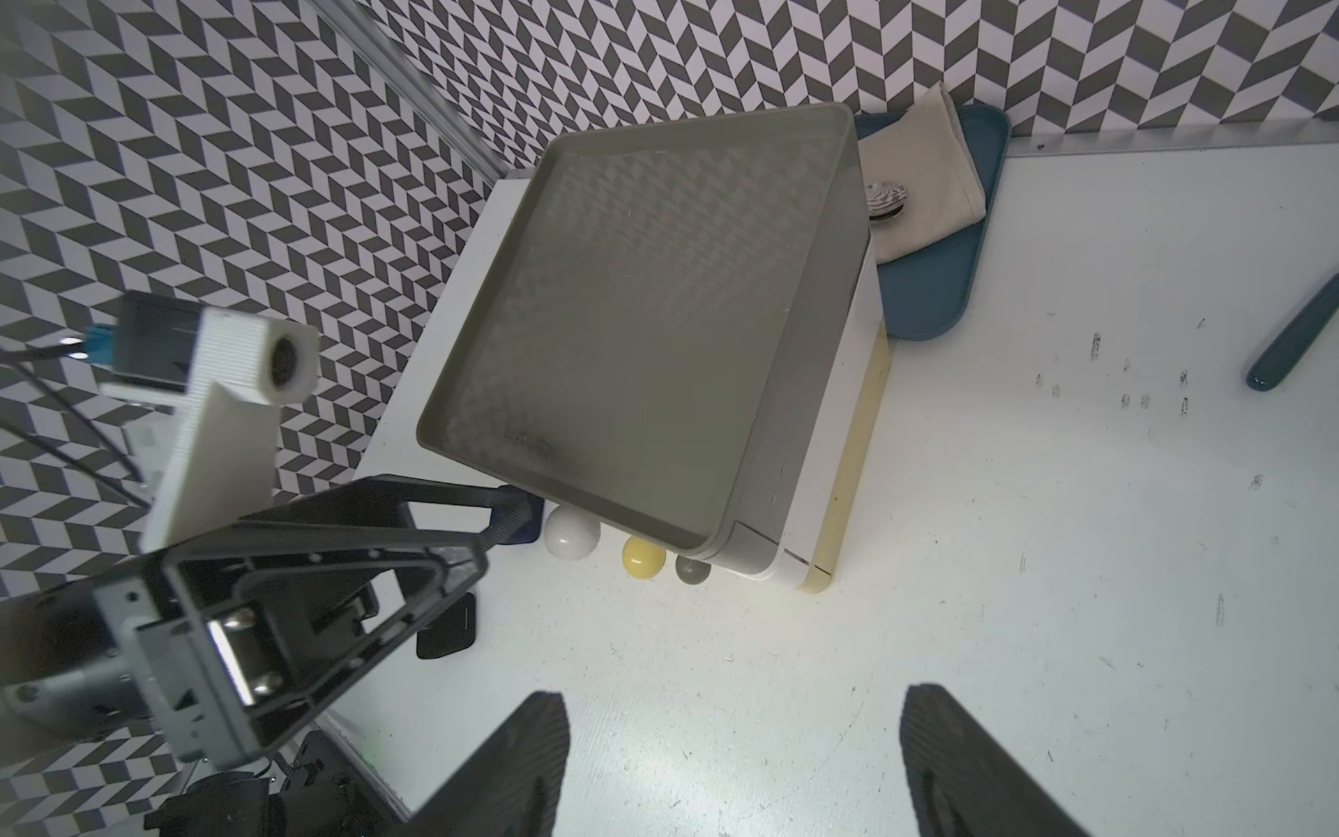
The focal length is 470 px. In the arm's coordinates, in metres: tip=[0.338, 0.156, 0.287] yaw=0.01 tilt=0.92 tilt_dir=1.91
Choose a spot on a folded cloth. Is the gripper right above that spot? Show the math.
Folded cloth: at (919, 187)
Going straight down, the gripper lands at: (855, 664)
Error right in the picture ≈ 0.095 m
Error up in the picture ≈ 0.355 m
Picture right, in the arm's axes = (cos(yaw), sin(yaw)) = (cos(0.01), sin(0.01)) = (1.000, 0.010)
Picture up, in the arm's axes = (-sin(yaw), cos(yaw)) = (-0.010, 1.000)
Move = error right * picture right + error up * picture up = 0.095 * (1.000, 0.010) + 0.355 * (-0.010, 1.000) = (0.091, 0.356) m
Target = tip + move = (0.338, 0.156) + (0.091, 0.356) = (0.429, 0.512) m
Distance to move = sqrt(0.091^2 + 0.356^2) = 0.367 m
Lined up (within 0.02 m)? 0.367 >= 0.02, so no
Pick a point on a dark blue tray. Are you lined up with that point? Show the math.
Dark blue tray: at (941, 289)
Going straight down, the gripper lands at: (855, 664)
Error right in the picture ≈ 0.098 m
Error up in the picture ≈ 0.267 m
Picture right, in the arm's axes = (cos(yaw), sin(yaw)) = (cos(0.01), sin(0.01)) = (1.000, 0.010)
Picture up, in the arm's axes = (-sin(yaw), cos(yaw)) = (-0.010, 1.000)
Move = error right * picture right + error up * picture up = 0.098 * (1.000, 0.010) + 0.267 * (-0.010, 1.000) = (0.095, 0.268) m
Target = tip + move = (0.338, 0.156) + (0.095, 0.268) = (0.433, 0.424) m
Distance to move = sqrt(0.095^2 + 0.268^2) = 0.284 m
Lined up (within 0.02 m)? 0.284 >= 0.02, so no
